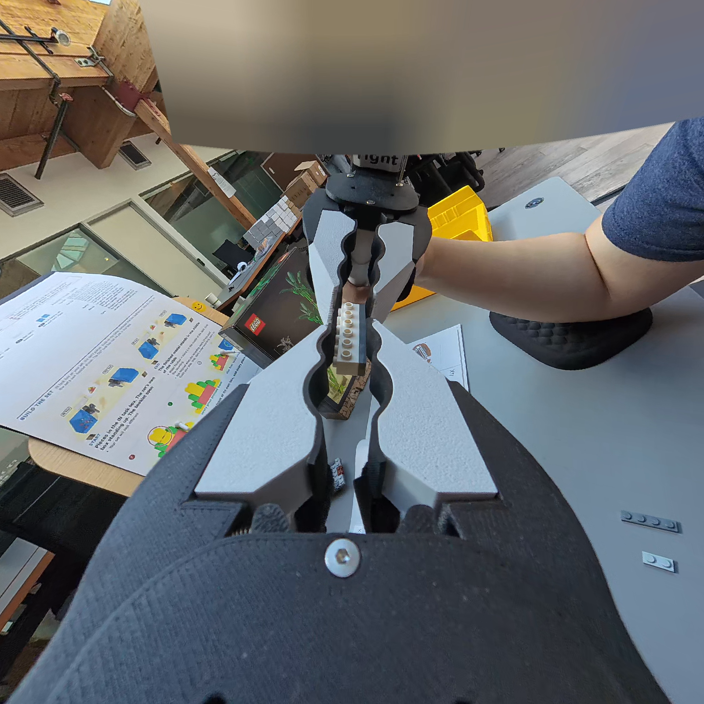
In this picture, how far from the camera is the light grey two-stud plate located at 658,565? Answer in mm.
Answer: 220
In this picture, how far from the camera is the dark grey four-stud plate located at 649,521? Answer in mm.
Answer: 237
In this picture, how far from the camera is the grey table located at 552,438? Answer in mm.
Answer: 320
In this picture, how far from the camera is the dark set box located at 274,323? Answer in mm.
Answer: 465
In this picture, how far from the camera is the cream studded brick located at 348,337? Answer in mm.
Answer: 138
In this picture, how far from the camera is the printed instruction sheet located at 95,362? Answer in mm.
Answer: 429
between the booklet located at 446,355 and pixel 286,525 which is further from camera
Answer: booklet located at 446,355
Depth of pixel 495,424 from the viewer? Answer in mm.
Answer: 80
